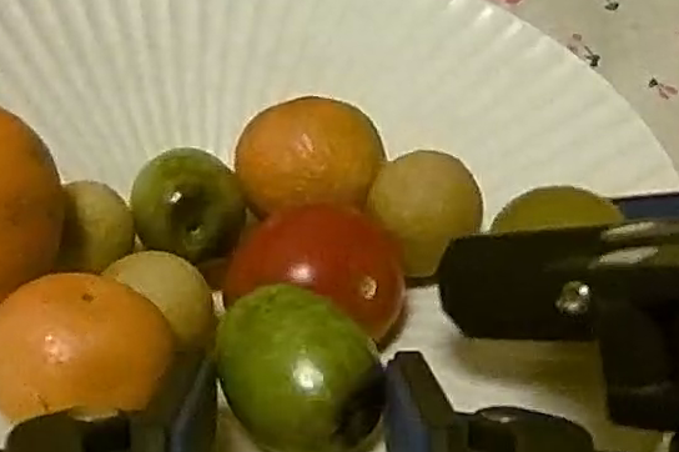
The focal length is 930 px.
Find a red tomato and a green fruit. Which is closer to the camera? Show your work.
Red tomato: at (337, 252), depth ≈ 18.3 cm
Green fruit: at (296, 365), depth ≈ 14.1 cm
Depths: 14.1 < 18.3
Closer to the camera: green fruit
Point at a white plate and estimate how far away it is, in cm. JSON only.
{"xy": [129, 50], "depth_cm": 25.3}
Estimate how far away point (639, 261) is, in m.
0.107
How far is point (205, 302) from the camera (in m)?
0.185
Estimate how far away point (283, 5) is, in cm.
26.4
